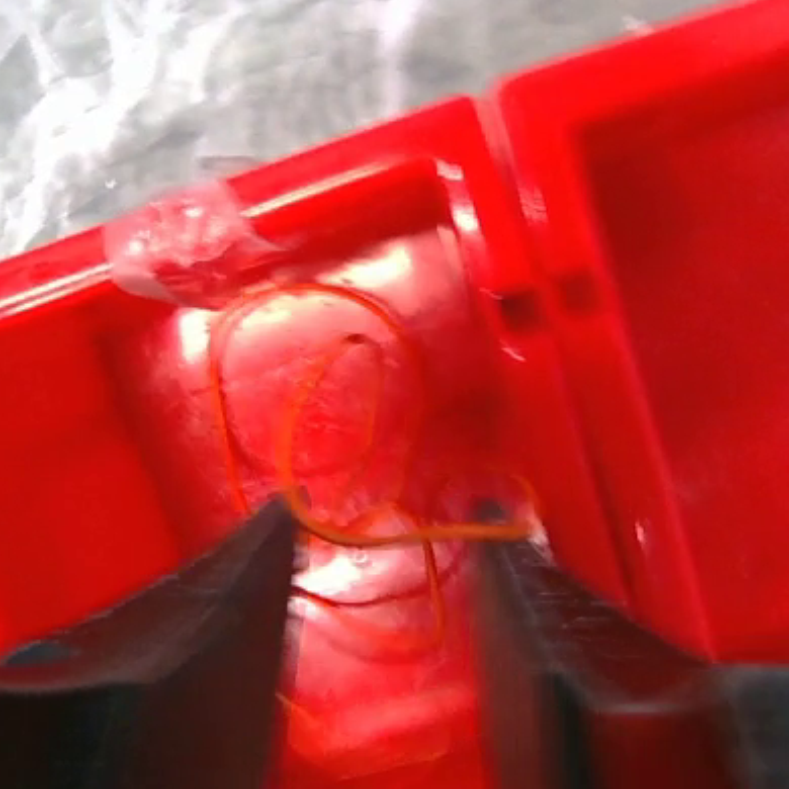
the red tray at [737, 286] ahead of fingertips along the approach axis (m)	0.070
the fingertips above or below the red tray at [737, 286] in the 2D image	below
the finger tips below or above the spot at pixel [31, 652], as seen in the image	above
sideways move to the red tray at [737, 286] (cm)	right 8.4
